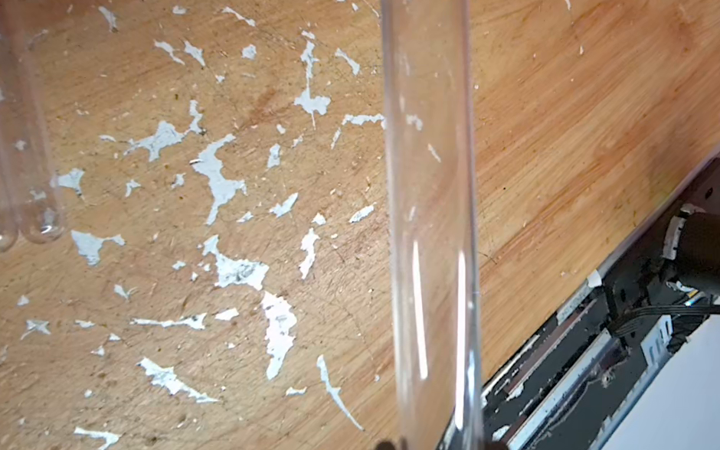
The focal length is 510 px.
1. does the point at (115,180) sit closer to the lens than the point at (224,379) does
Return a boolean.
True
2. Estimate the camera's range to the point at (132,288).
227 mm.
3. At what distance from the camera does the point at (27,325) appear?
214 mm.
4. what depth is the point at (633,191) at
377 mm.
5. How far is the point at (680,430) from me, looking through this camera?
466 mm.
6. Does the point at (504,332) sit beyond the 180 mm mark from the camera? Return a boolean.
True
